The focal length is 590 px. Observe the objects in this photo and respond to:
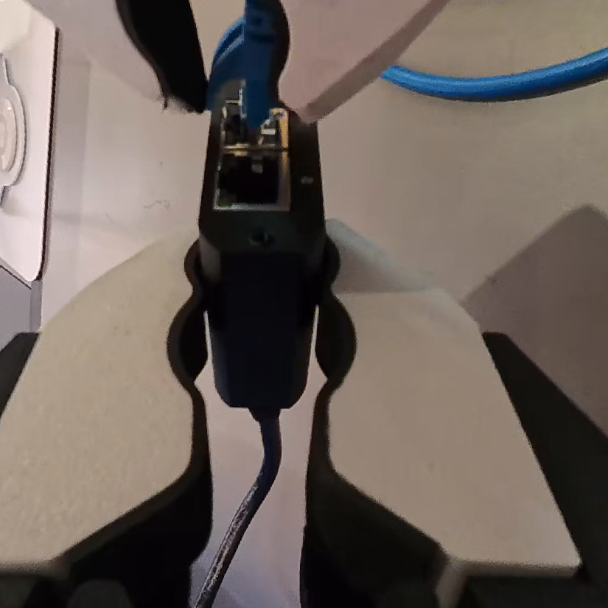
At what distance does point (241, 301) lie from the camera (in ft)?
0.341

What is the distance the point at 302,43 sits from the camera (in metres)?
0.077

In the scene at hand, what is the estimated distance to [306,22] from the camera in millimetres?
73

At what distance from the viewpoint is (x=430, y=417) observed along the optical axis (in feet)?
0.266

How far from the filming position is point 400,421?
0.080 metres

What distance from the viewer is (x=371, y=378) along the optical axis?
8.7cm
